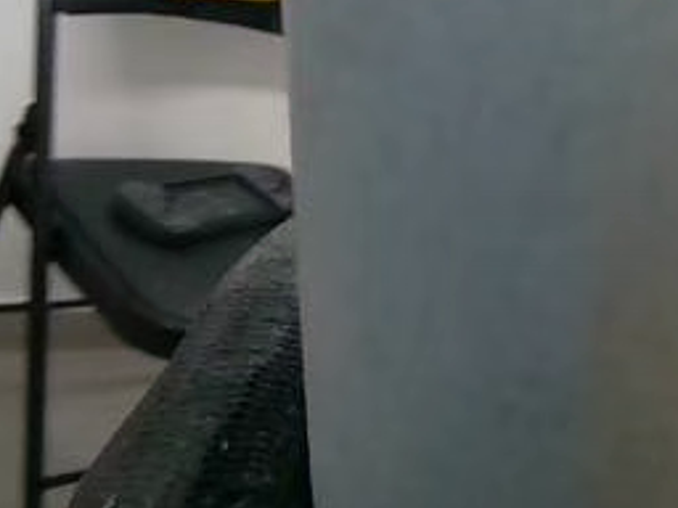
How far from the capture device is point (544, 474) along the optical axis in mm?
57

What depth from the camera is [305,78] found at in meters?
0.061

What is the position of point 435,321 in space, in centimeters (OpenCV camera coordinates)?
(0.5, 0.4, 5.7)

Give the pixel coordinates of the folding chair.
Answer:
(99,205)

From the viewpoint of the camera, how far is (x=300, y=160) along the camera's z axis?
0.203 ft

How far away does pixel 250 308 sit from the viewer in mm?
75

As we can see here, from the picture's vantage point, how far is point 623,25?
5.3 cm

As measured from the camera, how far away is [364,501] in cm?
6.1

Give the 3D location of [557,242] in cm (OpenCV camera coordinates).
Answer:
(1.2, -0.1, 5.7)

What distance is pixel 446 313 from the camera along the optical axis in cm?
5.7

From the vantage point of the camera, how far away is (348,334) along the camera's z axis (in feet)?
0.195
